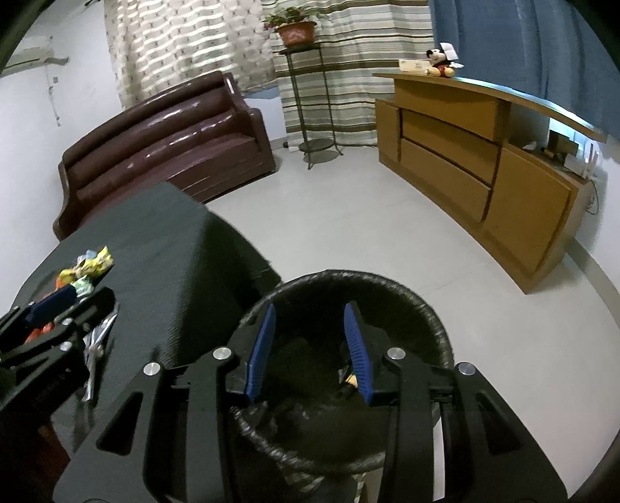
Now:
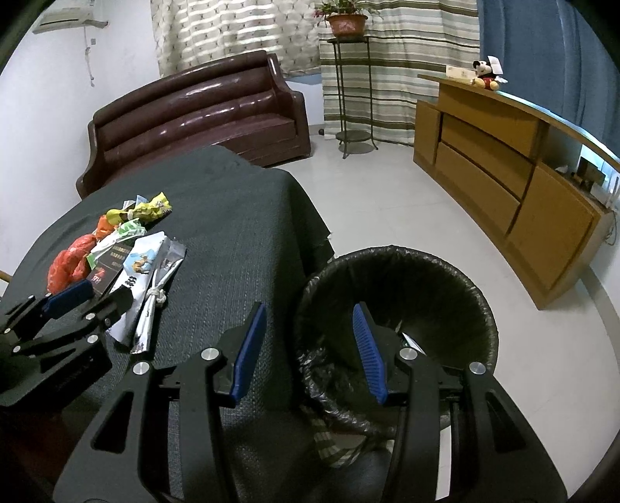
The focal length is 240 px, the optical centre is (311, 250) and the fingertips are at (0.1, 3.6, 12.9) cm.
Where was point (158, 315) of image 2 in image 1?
[99, 367]
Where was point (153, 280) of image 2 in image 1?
[92, 338]
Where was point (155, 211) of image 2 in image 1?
[99, 267]
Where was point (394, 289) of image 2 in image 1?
[340, 312]
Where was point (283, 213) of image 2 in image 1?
[197, 258]
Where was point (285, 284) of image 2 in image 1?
[204, 331]
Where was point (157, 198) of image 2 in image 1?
[101, 253]
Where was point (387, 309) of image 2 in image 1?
[339, 331]
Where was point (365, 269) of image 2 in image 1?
[303, 297]
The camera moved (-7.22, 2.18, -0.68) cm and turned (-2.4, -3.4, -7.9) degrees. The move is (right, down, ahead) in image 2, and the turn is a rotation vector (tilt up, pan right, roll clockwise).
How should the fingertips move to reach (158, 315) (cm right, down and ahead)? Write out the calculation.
In image 1: (99, 367)
Lens distortion: too large to triangulate
Estimated depth ≈ 14.5 cm
Right of the camera ≈ -11.2 cm
Down from the camera ≈ 4.8 cm
From the fingertips = (right, down, depth) - fingertips = (-11.2, 4.8, 14.5) - (0.1, 3.6, 12.9) = (-11.3, 1.2, 1.6) cm
Between the fingers? no
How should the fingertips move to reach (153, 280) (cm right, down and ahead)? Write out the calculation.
In image 1: (92, 338)
Lens distortion: too large to triangulate
Estimated depth ≈ 15.3 cm
Right of the camera ≈ -12.0 cm
Down from the camera ≈ 2.3 cm
From the fingertips = (right, down, depth) - fingertips = (-12.0, 2.3, 15.3) - (0.1, 3.6, 12.9) = (-12.1, -1.3, 2.4) cm
Between the fingers? no
